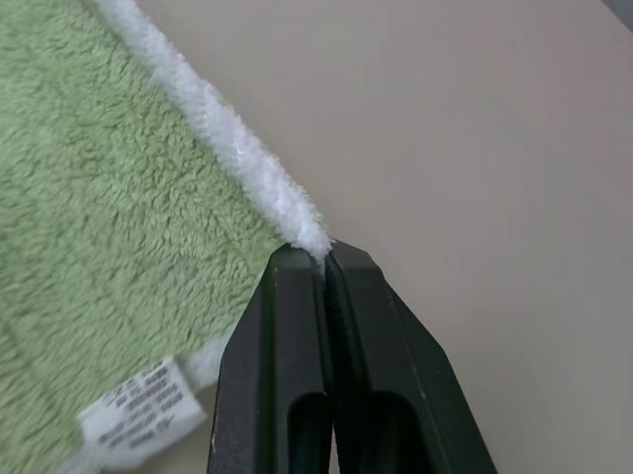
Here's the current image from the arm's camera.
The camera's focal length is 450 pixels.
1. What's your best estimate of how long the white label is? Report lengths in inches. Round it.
Maybe 1 in.
